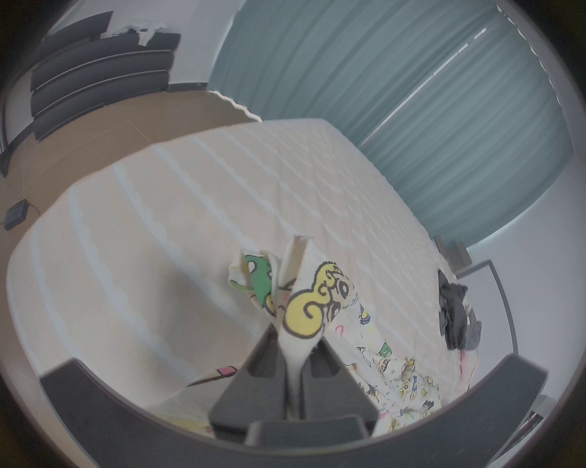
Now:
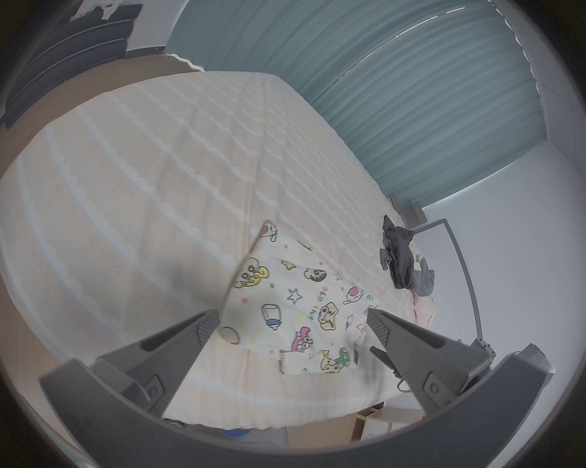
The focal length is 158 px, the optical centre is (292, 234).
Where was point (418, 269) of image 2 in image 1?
[468, 323]
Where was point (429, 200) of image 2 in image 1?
[473, 239]
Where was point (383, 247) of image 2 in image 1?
[440, 309]
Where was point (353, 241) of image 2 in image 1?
[422, 316]
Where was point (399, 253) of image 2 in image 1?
[455, 314]
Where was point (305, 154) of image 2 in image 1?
[378, 223]
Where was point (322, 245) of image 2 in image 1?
[403, 334]
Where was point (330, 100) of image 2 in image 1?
[376, 144]
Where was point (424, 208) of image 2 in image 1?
[468, 249]
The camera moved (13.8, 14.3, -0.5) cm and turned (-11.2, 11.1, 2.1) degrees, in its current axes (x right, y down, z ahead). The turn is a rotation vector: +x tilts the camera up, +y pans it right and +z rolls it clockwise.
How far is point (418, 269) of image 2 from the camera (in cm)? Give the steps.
In image 1: (468, 323)
Lens distortion: too large to triangulate
Depth ≈ 83.6 cm
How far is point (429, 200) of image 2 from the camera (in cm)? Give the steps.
In image 1: (473, 239)
Lens distortion: too large to triangulate
Depth ≈ 152.9 cm
